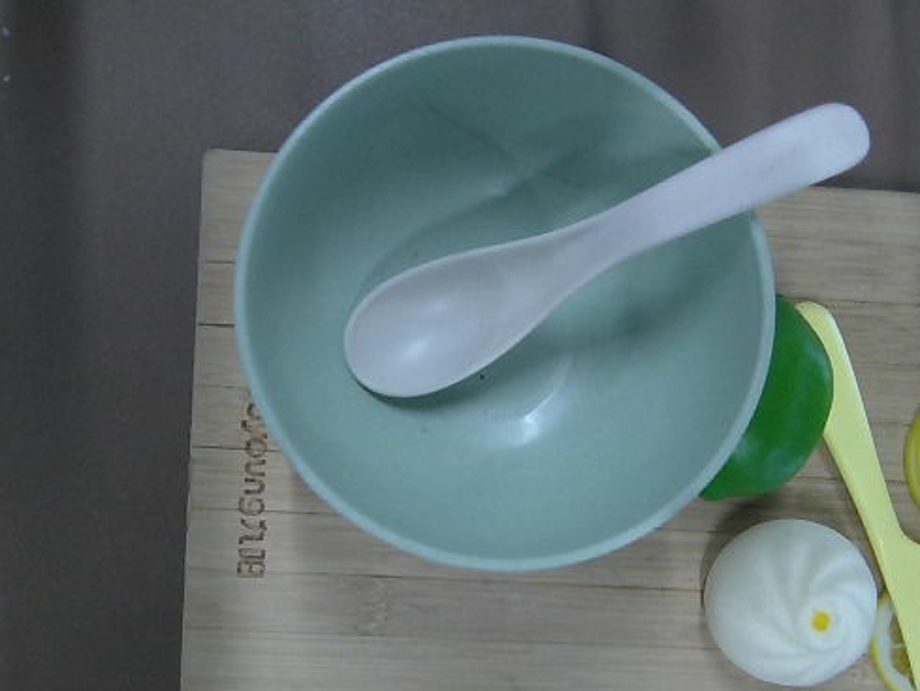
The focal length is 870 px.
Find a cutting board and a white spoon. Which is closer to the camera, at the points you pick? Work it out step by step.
Cutting board: pixel (354, 671), depth ≈ 32.2 cm
White spoon: pixel (446, 317), depth ≈ 25.6 cm
Depths: 25.6 < 32.2
Closer: white spoon
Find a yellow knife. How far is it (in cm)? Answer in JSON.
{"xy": [911, 571], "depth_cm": 32.6}
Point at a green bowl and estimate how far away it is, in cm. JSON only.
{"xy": [548, 460], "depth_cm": 25.8}
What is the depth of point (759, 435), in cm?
27.8
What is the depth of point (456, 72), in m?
0.228
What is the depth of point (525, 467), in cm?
25.8
